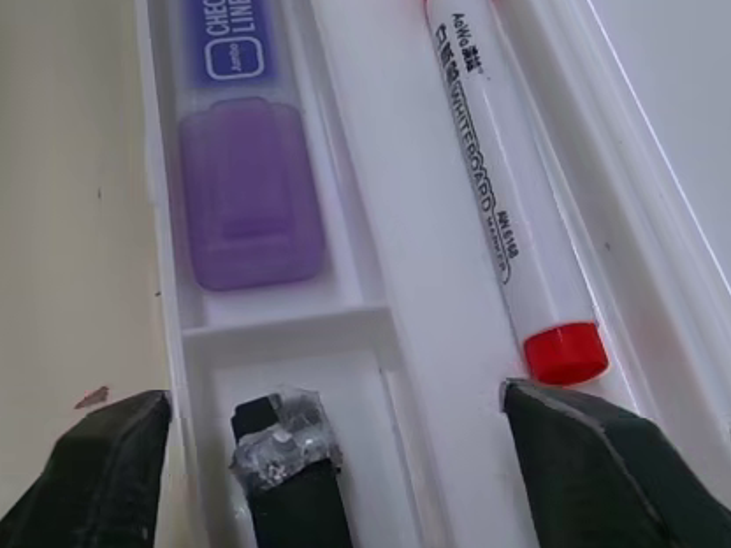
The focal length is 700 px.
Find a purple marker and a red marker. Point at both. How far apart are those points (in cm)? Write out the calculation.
Purple marker: pixel (241, 123), depth ≈ 14.1 cm
Red marker: pixel (496, 158), depth ≈ 13.9 cm
Difference in the image plane ≈ 5.2 cm
Depth difference = 14.1 − 13.9 = 0.2 cm
Straight-line distance = √(difference in the image plane² + depth difference²) = √(5.2² + 0.2²) = 5.2 cm
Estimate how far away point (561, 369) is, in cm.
12.4
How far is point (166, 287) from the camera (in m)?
0.139
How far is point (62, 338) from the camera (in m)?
0.138
